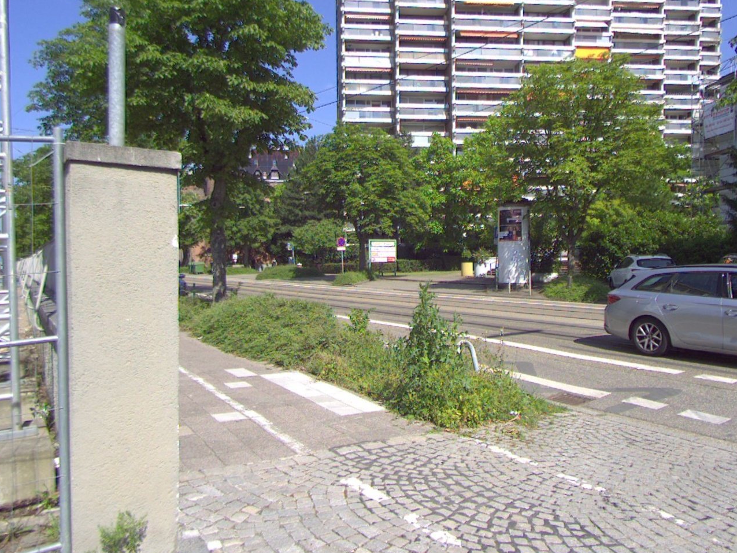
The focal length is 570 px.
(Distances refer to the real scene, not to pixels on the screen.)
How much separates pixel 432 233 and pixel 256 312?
42423 mm

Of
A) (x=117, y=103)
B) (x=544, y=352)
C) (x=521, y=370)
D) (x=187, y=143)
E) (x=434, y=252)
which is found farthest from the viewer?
(x=434, y=252)

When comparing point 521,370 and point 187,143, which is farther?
point 187,143

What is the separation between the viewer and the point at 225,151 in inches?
538

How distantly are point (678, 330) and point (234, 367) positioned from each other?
22.0 ft

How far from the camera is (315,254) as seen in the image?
65.5 metres

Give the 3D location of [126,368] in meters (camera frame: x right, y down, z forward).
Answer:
(-3.35, 1.23, 7.92)

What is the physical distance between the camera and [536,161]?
25.6 metres

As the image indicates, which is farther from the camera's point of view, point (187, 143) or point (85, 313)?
point (187, 143)

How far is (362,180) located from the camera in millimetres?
37188

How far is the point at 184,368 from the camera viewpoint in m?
7.85

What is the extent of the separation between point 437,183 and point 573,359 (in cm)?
4432

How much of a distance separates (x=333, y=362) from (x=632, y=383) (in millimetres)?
3874

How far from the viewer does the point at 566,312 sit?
1044 centimetres

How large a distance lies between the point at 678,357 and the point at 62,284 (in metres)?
8.68

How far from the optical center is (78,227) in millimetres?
2570

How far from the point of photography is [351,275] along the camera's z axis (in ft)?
122

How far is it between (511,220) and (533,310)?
479 inches

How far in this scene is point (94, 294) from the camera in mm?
2613

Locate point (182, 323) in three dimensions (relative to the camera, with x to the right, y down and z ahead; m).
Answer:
(-4.22, 1.02, 12.94)

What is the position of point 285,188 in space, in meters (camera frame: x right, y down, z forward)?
(-9.26, -9.37, 63.36)

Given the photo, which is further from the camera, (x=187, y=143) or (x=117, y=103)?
(x=187, y=143)

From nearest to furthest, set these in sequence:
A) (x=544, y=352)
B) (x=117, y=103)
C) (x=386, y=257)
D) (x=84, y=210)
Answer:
(x=84, y=210) < (x=117, y=103) < (x=544, y=352) < (x=386, y=257)
